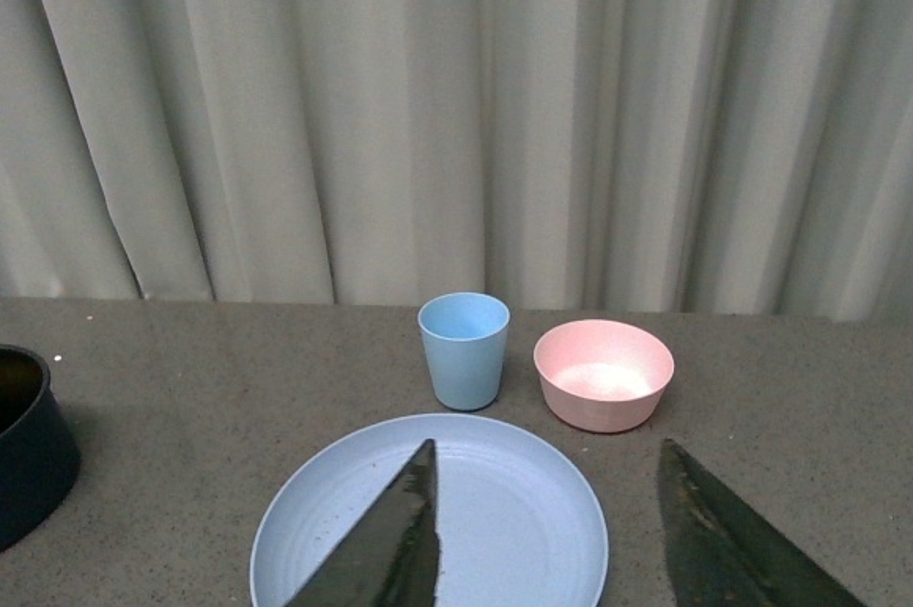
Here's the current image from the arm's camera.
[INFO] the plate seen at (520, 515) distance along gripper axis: 22.9 cm
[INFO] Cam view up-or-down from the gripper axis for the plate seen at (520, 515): Down
